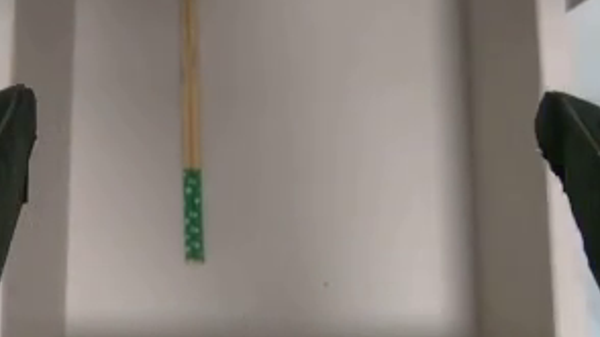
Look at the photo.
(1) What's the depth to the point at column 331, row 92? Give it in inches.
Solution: 20.3 in
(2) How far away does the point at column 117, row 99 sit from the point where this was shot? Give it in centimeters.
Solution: 50.8 cm
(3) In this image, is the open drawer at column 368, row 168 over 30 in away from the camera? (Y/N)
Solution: N
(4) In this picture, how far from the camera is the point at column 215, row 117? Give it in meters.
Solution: 0.512 m
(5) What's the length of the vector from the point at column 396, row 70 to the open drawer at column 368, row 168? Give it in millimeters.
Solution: 78 mm
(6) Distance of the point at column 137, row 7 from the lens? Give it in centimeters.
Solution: 50.9 cm
